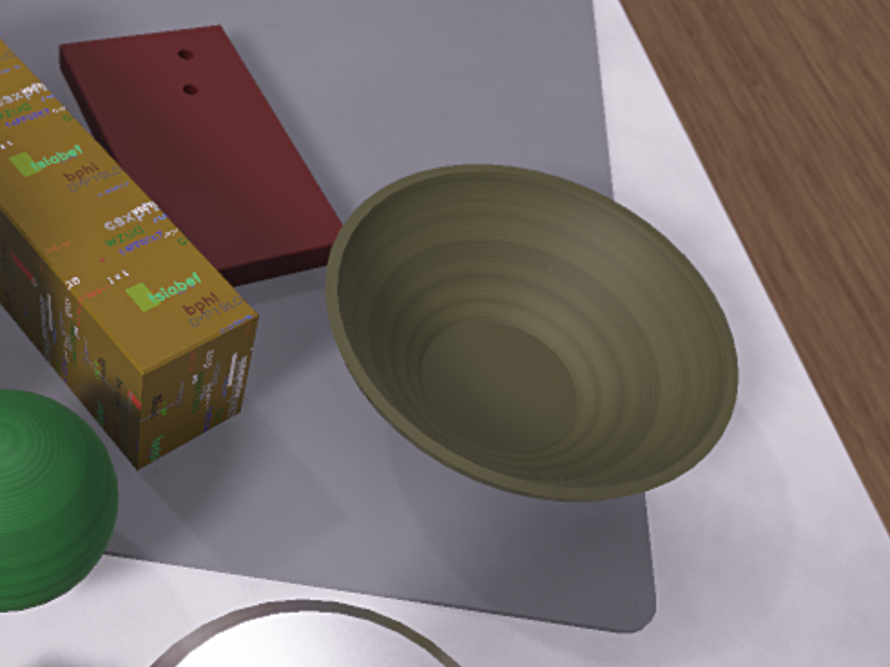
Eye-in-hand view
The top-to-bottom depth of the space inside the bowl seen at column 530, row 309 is 0.037 metres.
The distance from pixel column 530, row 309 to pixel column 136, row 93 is 0.166 metres.
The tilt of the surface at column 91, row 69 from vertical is 90°.
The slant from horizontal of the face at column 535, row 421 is 0°.
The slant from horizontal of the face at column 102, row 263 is 0°.
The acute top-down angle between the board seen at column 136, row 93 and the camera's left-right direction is 61°.
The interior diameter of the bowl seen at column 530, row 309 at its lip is 0.126 metres.
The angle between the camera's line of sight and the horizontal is 47°.
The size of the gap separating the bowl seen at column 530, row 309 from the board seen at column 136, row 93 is 0.020 metres.
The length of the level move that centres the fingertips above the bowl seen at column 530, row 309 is 0.201 metres.
